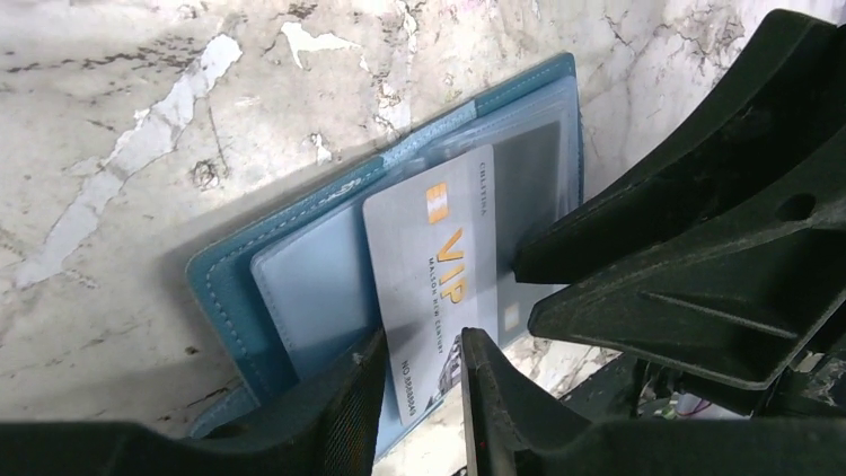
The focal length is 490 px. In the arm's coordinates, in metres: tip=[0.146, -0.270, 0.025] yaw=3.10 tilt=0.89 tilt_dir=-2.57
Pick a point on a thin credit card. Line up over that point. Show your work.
Thin credit card: pixel (430, 214)
Going straight down, the gripper lands at: (404, 328)
Error right in the image ≈ 0.011 m
Error up in the image ≈ 0.035 m
Image right, in the arm's axes = (cos(yaw), sin(yaw)) = (cos(3.10), sin(3.10)) = (-0.999, 0.042)
Image up, in the arm's axes = (-sin(yaw), cos(yaw)) = (-0.042, -0.999)
Move = error right × image right + error up × image up = 0.011 × (-0.999, 0.042) + 0.035 × (-0.042, -0.999) = (-0.012, -0.035) m
Target = tip + move = (0.146, -0.270) + (-0.012, -0.035) = (0.134, -0.305) m
Distance to move = √((-0.012)² + (-0.035)²) = 0.037 m
Lined up already (within 0.02 m)? 0.037 ≥ 0.02, so no
